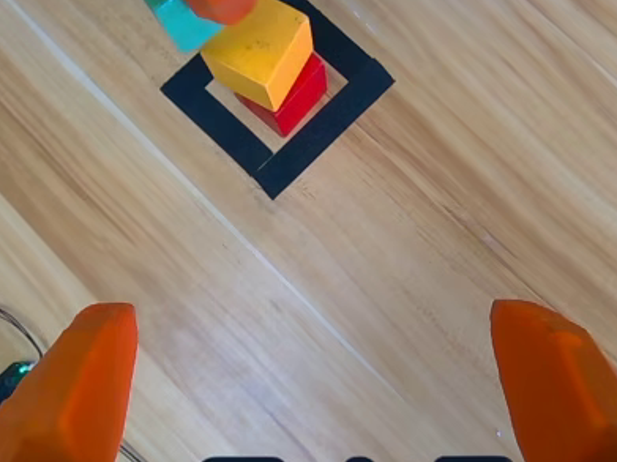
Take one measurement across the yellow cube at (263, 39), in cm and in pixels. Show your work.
Real size ≈ 5.0 cm
Endpoints: (233, 91), (284, 4)
Apparent size = √((284 - 233)² + (91 - 4)²) = 101 px
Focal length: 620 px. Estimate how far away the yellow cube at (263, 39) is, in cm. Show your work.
Distance from the camera = focal length × real size / apparent size = 620 × 5.0 / 101 = 30.7 cm
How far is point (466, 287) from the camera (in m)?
0.355
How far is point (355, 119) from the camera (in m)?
0.369
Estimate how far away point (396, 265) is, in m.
0.360
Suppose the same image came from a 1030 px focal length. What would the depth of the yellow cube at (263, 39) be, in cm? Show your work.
Distance from the camera = focal length × real size / apparent size = 1030 × 5.0 / 101 = 51.0 cm
